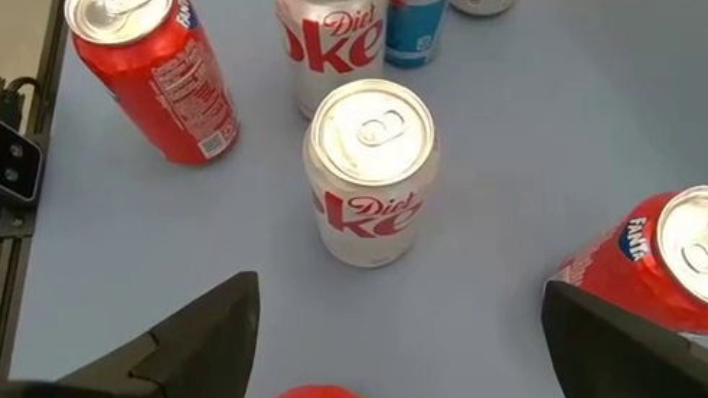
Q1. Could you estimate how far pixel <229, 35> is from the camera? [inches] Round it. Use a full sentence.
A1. Pixel <229, 35> has a depth from the camera of 15 in.

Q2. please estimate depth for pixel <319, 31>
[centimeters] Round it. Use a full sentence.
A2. The z-distance from the camera to pixel <319, 31> is 26 cm.

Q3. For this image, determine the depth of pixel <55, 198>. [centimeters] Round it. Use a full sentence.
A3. The distance between the lens and pixel <55, 198> is 33 cm.

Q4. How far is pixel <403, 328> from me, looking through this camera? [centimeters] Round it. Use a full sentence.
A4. Seen from the camera, pixel <403, 328> lies at a depth of 29 cm.

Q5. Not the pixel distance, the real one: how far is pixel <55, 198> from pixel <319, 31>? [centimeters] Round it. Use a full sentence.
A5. The distance separating pixel <55, 198> and pixel <319, 31> is roughly 23 cm.

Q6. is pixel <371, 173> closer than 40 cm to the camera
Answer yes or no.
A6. yes

